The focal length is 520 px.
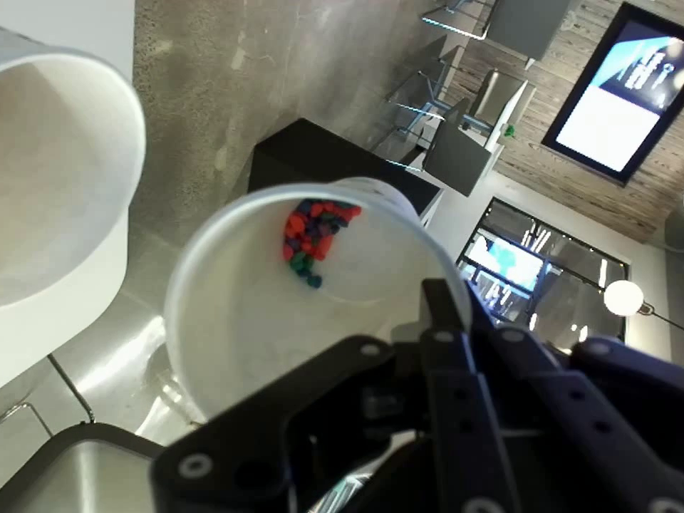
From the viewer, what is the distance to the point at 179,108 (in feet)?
4.896

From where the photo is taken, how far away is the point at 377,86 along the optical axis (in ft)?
9.345

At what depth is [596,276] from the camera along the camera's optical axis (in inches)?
160.26

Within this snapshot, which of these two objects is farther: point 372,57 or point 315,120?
point 372,57

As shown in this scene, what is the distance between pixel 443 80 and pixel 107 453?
348.9 centimetres

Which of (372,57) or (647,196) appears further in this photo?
(647,196)

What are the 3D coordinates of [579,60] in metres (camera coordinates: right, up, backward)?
(1.691, 1.393, -3.704)

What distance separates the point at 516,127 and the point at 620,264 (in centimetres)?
133.0

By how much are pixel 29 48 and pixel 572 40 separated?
416.3cm

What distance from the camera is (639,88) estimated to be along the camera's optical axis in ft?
11.967

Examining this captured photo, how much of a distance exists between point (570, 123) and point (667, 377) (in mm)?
4287

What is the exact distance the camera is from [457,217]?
3.941 m

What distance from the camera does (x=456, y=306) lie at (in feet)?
0.480

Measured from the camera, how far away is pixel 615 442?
82mm

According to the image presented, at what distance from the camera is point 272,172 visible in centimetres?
203.2

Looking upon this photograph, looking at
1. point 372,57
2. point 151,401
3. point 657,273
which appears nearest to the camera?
point 151,401

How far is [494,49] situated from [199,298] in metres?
4.114

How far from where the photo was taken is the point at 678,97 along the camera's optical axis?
3579mm

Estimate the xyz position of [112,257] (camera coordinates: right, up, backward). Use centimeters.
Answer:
(-17.5, -0.1, -40.2)

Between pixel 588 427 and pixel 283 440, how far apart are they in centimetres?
5.2

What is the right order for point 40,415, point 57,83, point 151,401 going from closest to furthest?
1. point 57,83
2. point 40,415
3. point 151,401

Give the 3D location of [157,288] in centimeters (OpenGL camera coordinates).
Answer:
(-66.5, -11.7, -189.2)

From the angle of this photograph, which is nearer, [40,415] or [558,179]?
[40,415]
